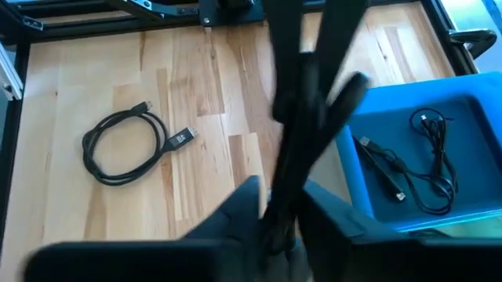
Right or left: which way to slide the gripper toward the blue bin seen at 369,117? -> My answer: right.
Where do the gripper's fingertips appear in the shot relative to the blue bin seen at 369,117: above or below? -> In the shot, the gripper's fingertips are below the blue bin seen at 369,117.
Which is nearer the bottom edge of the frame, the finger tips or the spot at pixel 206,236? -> The spot at pixel 206,236 is nearer the bottom of the frame than the finger tips.
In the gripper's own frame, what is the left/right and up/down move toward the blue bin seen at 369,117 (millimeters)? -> It's 172 millimetres to the right and 53 millimetres down in the gripper's frame.
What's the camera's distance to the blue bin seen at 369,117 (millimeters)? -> It's roughly 411 millimetres from the lens.
